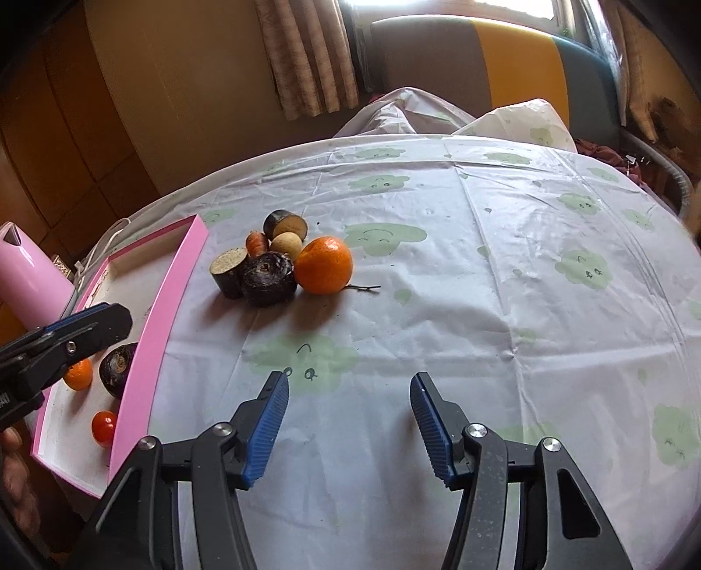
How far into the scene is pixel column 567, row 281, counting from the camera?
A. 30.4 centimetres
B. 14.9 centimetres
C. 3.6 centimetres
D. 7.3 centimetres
B
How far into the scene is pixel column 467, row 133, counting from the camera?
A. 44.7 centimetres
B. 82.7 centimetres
A
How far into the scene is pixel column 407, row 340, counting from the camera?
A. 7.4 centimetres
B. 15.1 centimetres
B
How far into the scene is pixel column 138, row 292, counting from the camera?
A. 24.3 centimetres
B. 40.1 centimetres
A
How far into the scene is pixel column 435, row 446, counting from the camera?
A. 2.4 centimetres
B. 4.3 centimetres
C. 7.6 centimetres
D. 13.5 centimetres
C
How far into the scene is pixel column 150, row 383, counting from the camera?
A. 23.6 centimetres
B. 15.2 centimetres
B
